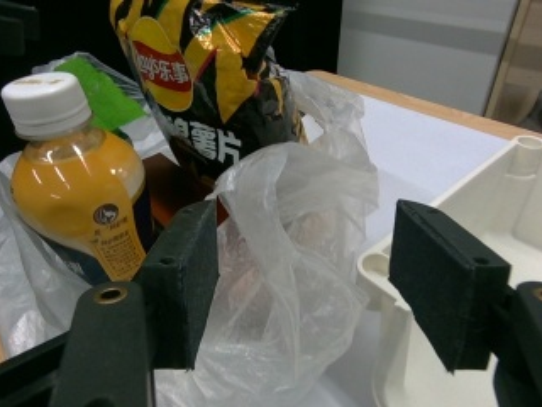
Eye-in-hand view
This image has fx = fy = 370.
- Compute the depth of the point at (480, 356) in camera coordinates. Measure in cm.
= 7.3
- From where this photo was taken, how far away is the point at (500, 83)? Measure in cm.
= 129.6
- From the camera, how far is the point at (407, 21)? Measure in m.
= 1.408
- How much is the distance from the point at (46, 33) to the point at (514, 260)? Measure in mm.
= 1243
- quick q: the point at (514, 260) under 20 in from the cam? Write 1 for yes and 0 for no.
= 1
